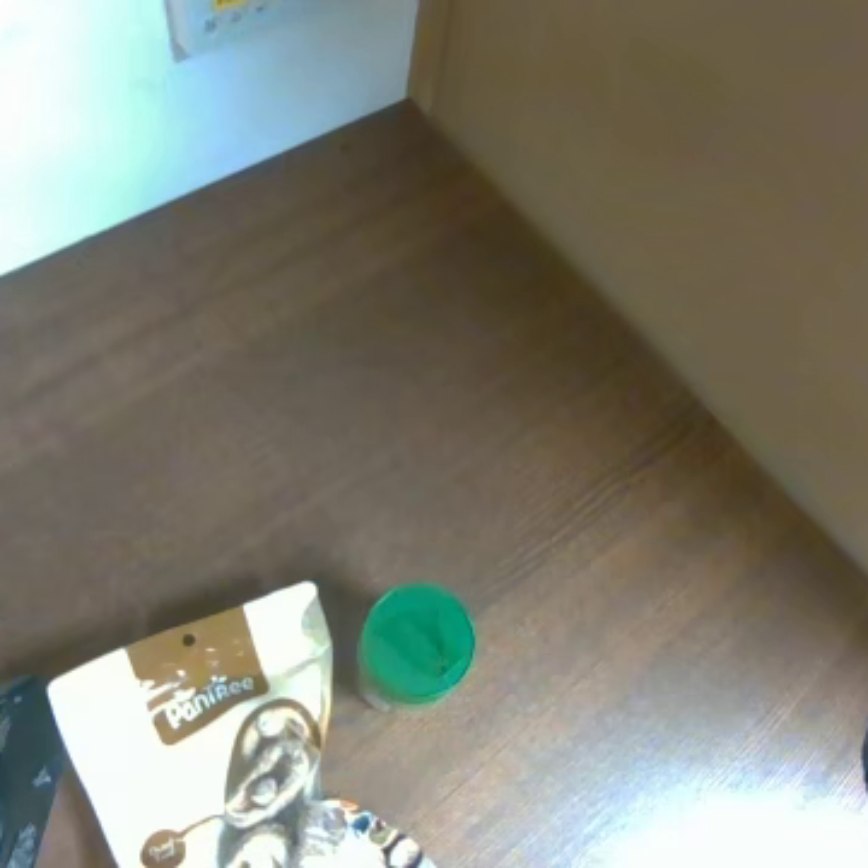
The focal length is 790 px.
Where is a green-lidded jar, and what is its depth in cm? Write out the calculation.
Pixel: (418, 630)
Edges: (417, 584), (417, 707)
Apparent size = 707 - 584 = 123 px
Real size ≈ 6.8 cm
Depth = focal length × real size / apparent size = 790 × 6.8 / 123 = 43.7 cm
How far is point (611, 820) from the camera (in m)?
0.505
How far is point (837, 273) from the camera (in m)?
0.512
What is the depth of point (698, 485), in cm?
63.0
